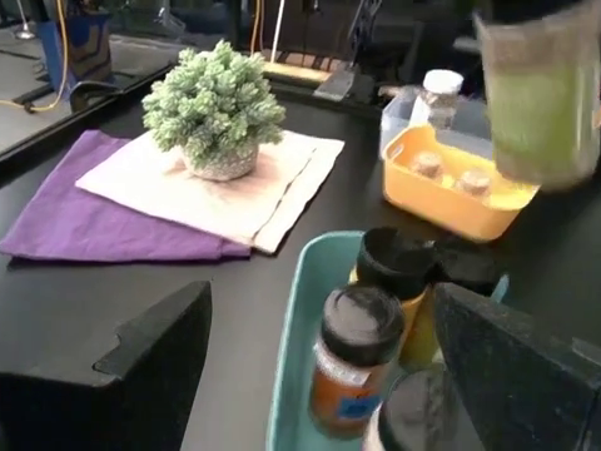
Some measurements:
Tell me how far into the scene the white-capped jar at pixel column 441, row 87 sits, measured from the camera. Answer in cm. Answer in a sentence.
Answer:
The white-capped jar at pixel column 441, row 87 sits about 52.8cm away.
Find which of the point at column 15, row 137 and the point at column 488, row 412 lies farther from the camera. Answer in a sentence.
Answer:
The point at column 15, row 137 is the more distant one.
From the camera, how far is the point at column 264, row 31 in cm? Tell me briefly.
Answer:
About 233.3cm from the camera.
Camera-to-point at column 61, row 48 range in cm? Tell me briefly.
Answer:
I'd estimate 247.2cm.
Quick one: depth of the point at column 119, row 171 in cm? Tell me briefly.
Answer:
Looks like 46.4cm.
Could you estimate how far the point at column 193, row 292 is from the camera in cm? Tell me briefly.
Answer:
I'd estimate 9.5cm.
